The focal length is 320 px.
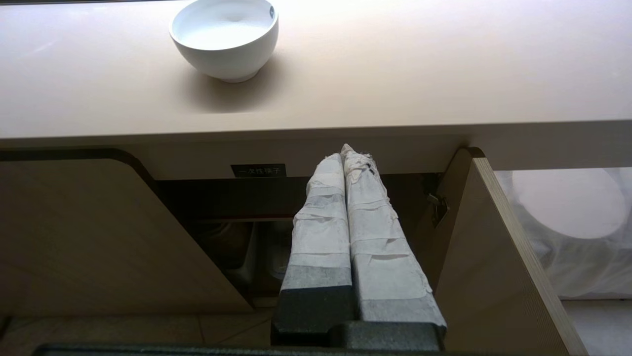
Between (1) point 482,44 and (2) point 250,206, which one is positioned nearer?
(1) point 482,44

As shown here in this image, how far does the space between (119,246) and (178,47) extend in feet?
1.325

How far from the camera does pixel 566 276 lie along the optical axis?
2.755 feet

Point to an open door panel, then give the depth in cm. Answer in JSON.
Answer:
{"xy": [494, 256], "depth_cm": 34.0}

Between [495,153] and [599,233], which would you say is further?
[599,233]

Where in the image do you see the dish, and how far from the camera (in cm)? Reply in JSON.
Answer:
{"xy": [225, 37], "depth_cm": 38.4}

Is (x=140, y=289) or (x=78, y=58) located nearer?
(x=78, y=58)

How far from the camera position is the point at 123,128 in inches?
13.08

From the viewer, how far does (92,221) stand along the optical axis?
0.469 metres

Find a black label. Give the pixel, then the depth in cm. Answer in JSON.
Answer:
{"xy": [258, 170], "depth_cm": 39.8}

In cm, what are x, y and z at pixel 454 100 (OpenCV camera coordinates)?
(14.9, -8.4, 34.6)

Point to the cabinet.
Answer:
(237, 222)

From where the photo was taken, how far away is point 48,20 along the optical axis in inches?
17.55

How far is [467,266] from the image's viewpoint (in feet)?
1.298

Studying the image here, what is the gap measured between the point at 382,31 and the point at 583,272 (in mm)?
864

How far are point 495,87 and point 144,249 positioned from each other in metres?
0.602

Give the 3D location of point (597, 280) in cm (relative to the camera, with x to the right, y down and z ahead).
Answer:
(77.5, 28.5, 86.7)

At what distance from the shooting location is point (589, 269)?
0.810m

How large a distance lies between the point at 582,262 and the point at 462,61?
0.721m

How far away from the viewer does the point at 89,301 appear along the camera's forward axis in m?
0.855

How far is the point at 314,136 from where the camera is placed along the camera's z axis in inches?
13.26
